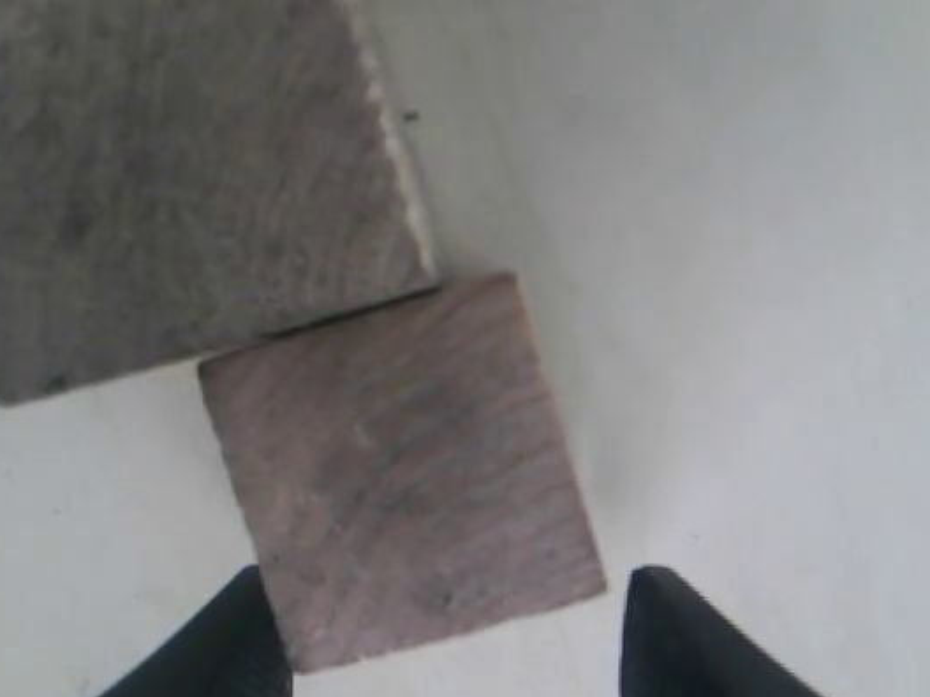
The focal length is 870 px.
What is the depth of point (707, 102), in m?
0.133
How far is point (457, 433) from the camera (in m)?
0.098
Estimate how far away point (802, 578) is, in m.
0.142
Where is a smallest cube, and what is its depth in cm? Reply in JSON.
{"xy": [404, 476], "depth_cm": 9.8}
